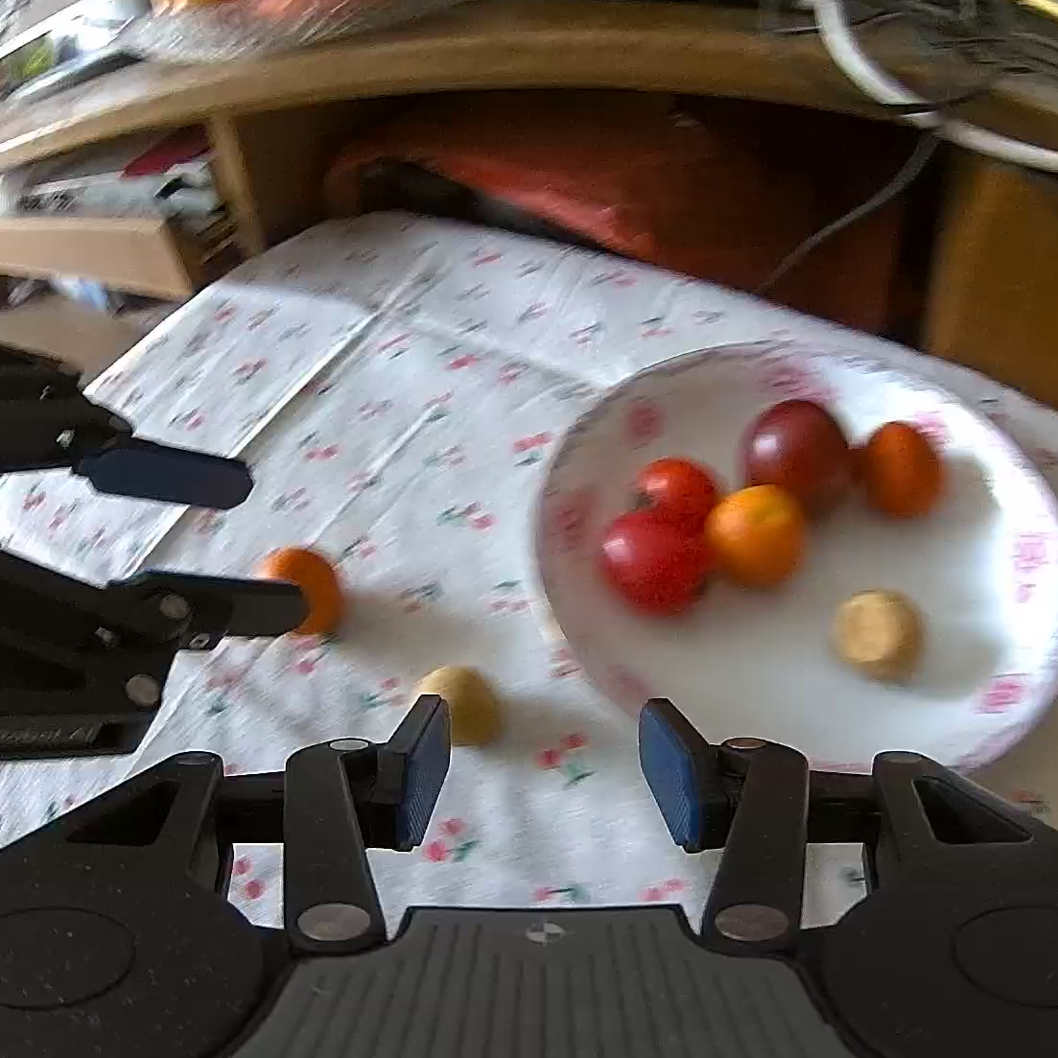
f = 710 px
Q1. Where would you grab the white floral plate at (989, 568), its left or right side, to pull it in toward the middle of the image?
A1. left

Q2. To crop the tan round fruit at (473, 702) out of the photo while keeping the small orange fruit at (755, 533), which edge should you trim from: bottom or top?
A2. bottom

